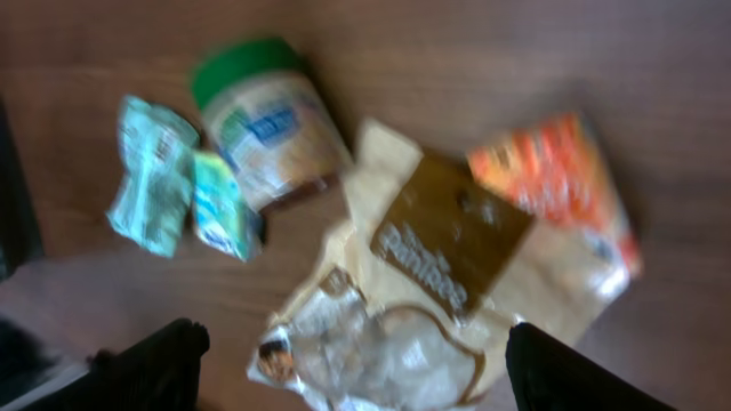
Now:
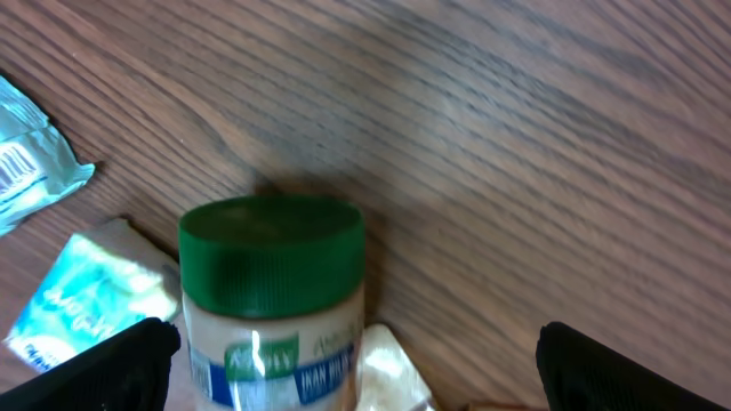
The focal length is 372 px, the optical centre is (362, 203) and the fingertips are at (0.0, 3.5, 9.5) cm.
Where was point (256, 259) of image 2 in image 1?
[204, 69]
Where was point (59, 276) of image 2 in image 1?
[198, 182]
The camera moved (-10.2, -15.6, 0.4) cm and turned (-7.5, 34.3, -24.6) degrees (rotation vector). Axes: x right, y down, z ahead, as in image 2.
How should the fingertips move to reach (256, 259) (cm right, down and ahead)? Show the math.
Same point in image 1: (204, 69)
Lens distortion: small
Without the rotation = (204, 69) rotated by (7.5, -34.3, 24.6) degrees = (-73, -257)
Parallax in y = -257 - 259 = -516 px
Pixels from centre = -257 - 203 = -460 px
Depth = (focal length * move down - pixels from centre * move ahead) / parallax = (372 * (-15.6) - (-460) * 0.4) / (-516) = (-5803.2 - (-184)) / (-516) = -5619.2 / (-516) = 10.9 cm
Right of the camera = (x - centre x) * depth / focal length = (256 - 362) * 10.9 / 372 = -3.1 cm
Down from the camera = (y - centre y) * depth / focal length = (259 - 203) * 10.9 / 372 = 1.6 cm
From the fingertips = (right, down, depth) - fingertips = (-3.1, 1.6, 10.9) - (0.0, 3.5, 9.5) = (-3.1, -1.9, 1.4) cm
Between the fingers? no
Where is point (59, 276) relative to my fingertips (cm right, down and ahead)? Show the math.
Same point in image 1: (198, 182)
Lens distortion: small
Without the rotation = (198, 182) rotated by (7.5, -34.3, 24.6) degrees = (-174, -90)
Parallax in y = -90 - 276 = -366 px
Pixels from centre = -90 - 203 = -293 px
Depth = (focal length * move down - pixels from centre * move ahead) / parallax = (372 * (-15.6) - (-293) * 0.4) / (-366) = (-5803.2 - (-117.2)) / (-366) = -5686 / (-366) = 15.5 cm
Right of the camera ~ -12.8 cm
Down from the camera ~ 3.1 cm
From the fingertips = (right, down, depth) - fingertips = (-12.8, 3.1, 15.5) - (0.0, 3.5, 9.5) = (-12.8, -0.4, 6.0) cm
Between the fingers? no
